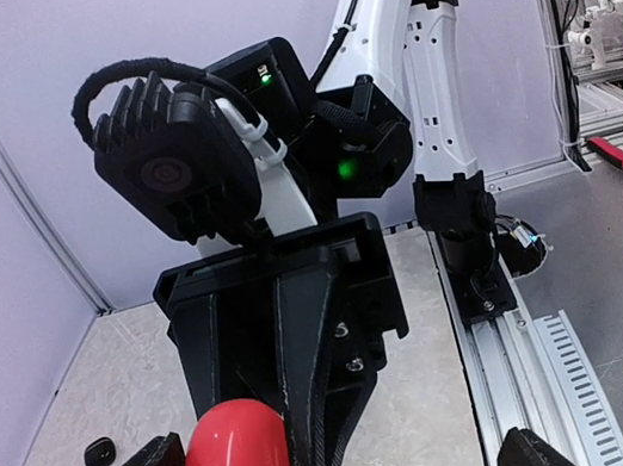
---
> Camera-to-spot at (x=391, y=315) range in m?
Looks like 0.169 m.
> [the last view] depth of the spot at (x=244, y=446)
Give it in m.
Depth: 0.097 m.
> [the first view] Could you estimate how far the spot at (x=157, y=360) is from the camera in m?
I'd estimate 0.633 m.
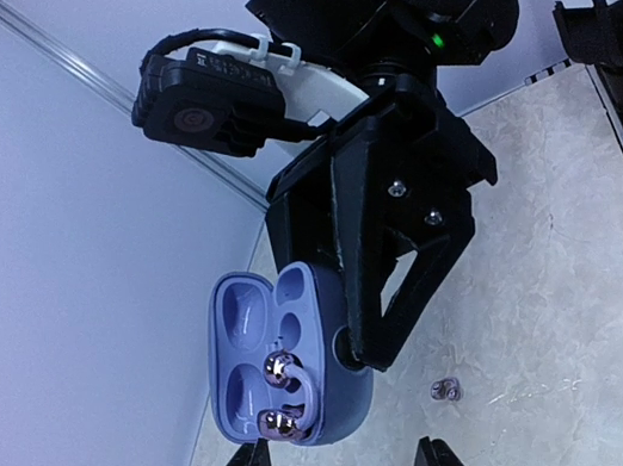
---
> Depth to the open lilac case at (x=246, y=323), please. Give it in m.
The camera is 0.153 m from the open lilac case at (x=246, y=323).
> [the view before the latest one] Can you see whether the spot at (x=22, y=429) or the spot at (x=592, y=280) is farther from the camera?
The spot at (x=22, y=429), by depth.
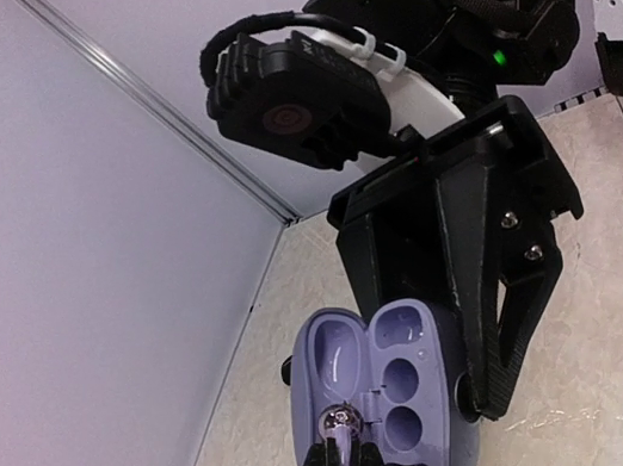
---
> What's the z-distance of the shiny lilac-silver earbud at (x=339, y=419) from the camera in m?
I'd say 0.102 m.
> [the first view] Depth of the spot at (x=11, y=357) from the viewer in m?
Looks like 0.625 m.
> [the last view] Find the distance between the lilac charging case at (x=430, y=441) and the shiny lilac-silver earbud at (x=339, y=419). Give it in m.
It's about 0.026 m.
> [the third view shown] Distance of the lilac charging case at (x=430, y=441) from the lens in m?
Depth: 0.101 m.
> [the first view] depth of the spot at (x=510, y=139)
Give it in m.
Depth: 0.648 m.
